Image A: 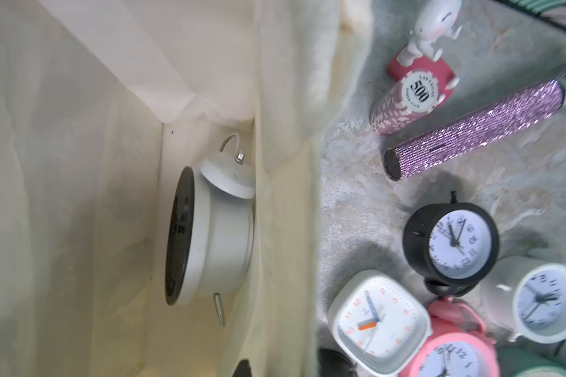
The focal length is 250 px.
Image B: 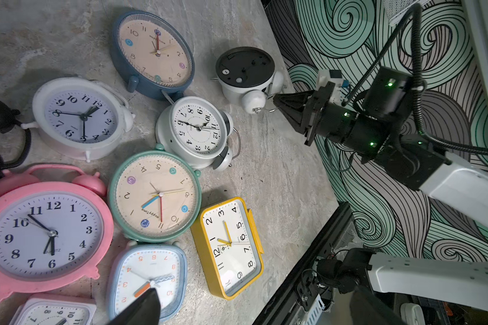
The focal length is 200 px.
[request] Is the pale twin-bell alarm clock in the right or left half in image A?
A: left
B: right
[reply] B
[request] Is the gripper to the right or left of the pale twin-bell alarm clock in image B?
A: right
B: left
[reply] A
